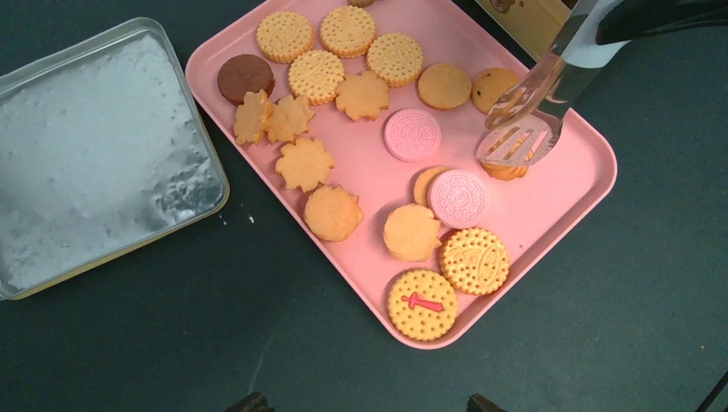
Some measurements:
**Scanning the photo from its left edge to its right, does the centre come after or before the pink tray at [542, 202]?**
before

**If x were measured rightward from the left edge, which of the pink tray at [542, 202] and the image centre would have the higher x, the centre or the object?**
the object

